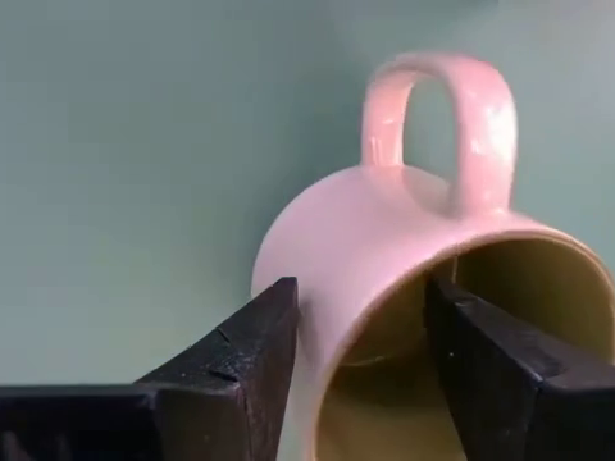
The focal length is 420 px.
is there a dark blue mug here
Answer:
No.
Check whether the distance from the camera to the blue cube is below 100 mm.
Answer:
This photo doesn't show any blue cube.
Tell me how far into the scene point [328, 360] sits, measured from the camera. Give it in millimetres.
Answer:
Close to 88 mm.
